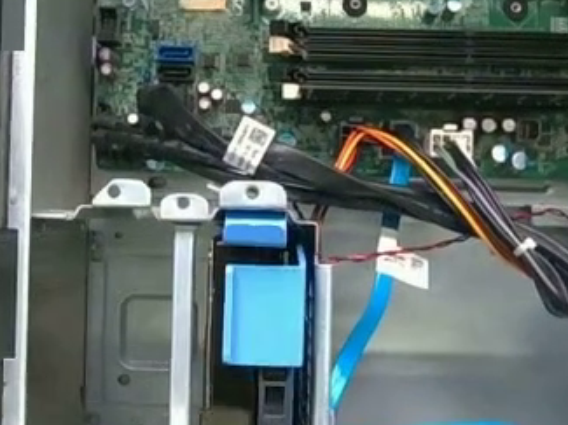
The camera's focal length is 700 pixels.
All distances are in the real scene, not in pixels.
I want to know how far the spot at pixel column 348, row 188 is from the spot at pixel column 245, row 380. Roughly is fine.
~98 mm
How far is the spot at pixel column 311, row 174 located from the spot at pixel column 285, row 156? Roughly is fine.
~12 mm
Work out how far the spot at pixel column 285, row 156 is from the camera's viewpoint. Roughly is fine.
~254 mm
distance camera the spot at pixel column 137, row 77
Roughly is fine.
~317 mm
